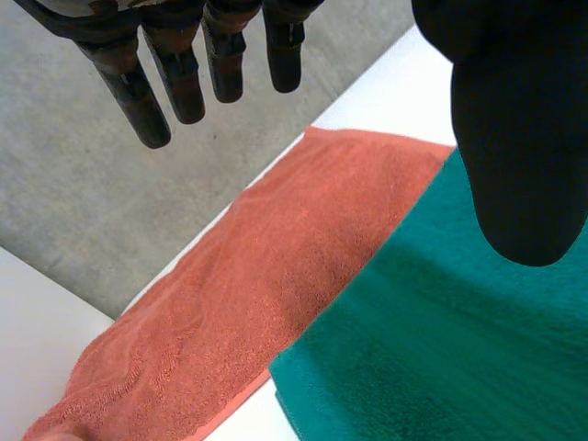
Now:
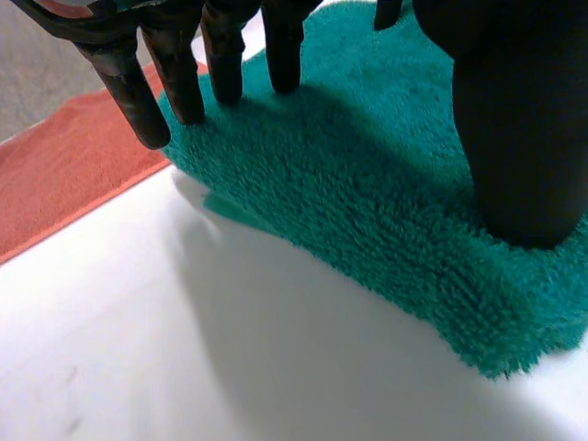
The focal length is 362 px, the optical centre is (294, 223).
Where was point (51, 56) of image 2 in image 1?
[215, 163]
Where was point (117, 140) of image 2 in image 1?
[323, 225]
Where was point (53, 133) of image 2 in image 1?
[246, 230]
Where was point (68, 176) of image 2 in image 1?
[292, 271]
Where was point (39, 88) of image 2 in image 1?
[209, 192]
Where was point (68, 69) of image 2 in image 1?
[228, 169]
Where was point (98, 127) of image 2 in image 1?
[290, 216]
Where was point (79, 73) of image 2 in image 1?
[236, 170]
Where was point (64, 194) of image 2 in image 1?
[301, 290]
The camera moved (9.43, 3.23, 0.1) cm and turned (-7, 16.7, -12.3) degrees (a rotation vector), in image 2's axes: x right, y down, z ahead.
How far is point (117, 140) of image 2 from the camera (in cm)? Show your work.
Same point in image 1: (323, 225)
Lens distortion: small
Without the rotation = (323, 225) rotated by (7, -16.7, 12.3) degrees = (221, 175)
Disparity in x = 221 - 117 = 104 px
Pixels from centre = 221 - 294 = -73 px
Depth = (focal length * move right - pixels from centre * move ahead) / disparity = (362 * 9.43 - (-73) * 0.1) / 104 = (3413.66 - (-7.3)) / 104 = 3420.96 / 104 = 32.9 cm
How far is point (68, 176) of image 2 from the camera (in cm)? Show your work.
Same point in image 1: (292, 271)
Lens distortion: small
Without the rotation = (292, 271) rotated by (7, -16.7, 12.3) degrees = (178, 214)
Disparity in x = 178 - 68 = 110 px
Pixels from centre = 178 - 294 = -116 px
Depth = (focal length * move right - pixels from centre * move ahead) / disparity = (362 * 9.43 - (-116) * 0.1) / 110 = (3413.66 - (-11.6)) / 110 = 3425.26 / 110 = 31.1 cm
